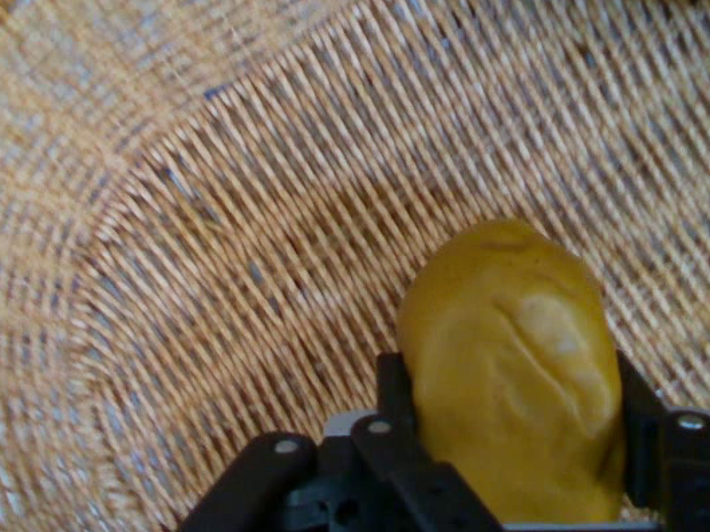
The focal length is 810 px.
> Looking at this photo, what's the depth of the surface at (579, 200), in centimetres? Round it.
24 centimetres
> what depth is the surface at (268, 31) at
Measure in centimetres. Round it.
25 centimetres
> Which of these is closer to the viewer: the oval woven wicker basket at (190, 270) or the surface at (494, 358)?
The surface at (494, 358)
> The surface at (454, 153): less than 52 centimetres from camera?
Yes
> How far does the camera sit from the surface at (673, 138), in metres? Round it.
0.24 metres
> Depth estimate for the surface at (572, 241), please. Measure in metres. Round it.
0.24 metres
